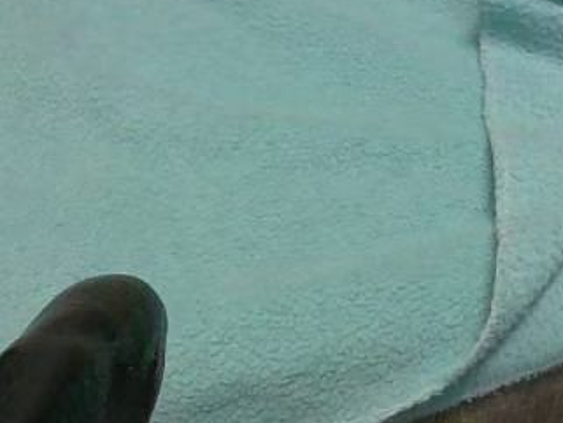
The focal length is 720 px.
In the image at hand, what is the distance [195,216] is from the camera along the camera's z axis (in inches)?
9.17

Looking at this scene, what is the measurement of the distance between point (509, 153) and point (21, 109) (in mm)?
172

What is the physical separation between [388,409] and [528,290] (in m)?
0.058

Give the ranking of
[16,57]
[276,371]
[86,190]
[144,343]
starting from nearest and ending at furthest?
[144,343], [276,371], [86,190], [16,57]

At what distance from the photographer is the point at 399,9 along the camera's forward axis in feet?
1.001

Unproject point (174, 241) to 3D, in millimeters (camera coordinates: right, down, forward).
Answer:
(-33, 10, 227)

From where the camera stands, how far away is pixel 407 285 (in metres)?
0.216

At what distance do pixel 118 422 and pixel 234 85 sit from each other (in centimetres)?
20.2

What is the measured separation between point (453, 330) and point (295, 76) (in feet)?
0.392

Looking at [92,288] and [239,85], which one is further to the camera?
[239,85]

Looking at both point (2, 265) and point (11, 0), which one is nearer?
point (2, 265)

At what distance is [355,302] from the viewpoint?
8.36 inches

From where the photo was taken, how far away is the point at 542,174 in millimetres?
242

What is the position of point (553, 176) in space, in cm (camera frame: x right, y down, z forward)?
(9.5, -1.2, 24.2)

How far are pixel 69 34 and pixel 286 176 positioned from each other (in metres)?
0.109

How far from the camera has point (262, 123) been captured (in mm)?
260

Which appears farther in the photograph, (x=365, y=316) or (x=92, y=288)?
(x=365, y=316)

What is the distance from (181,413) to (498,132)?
0.149 m

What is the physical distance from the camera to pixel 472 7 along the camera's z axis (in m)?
0.306

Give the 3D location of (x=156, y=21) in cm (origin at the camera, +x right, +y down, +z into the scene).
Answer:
(-4.8, -7.4, 29.5)

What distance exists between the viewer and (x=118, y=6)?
0.301 metres

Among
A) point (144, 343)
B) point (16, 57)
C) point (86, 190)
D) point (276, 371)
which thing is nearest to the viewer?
point (144, 343)

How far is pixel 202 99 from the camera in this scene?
10.52 inches
